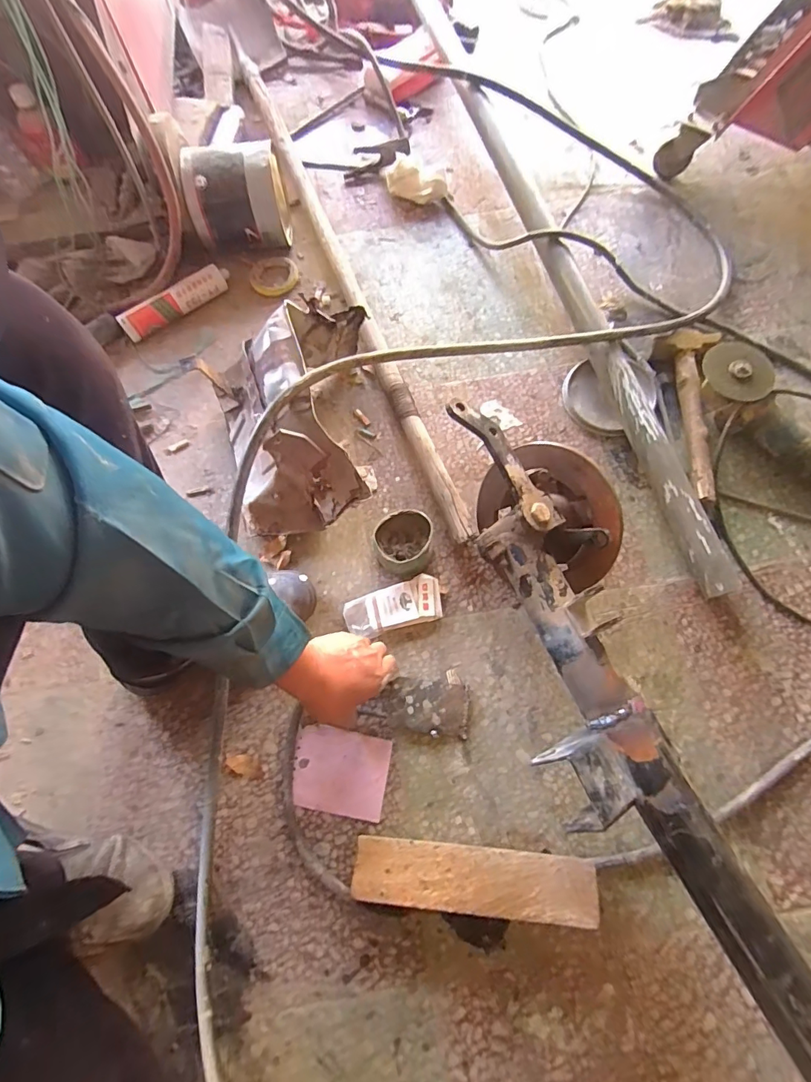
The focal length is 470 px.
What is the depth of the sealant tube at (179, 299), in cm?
86.1
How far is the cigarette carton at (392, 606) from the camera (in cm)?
66.6
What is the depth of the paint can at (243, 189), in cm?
87.5
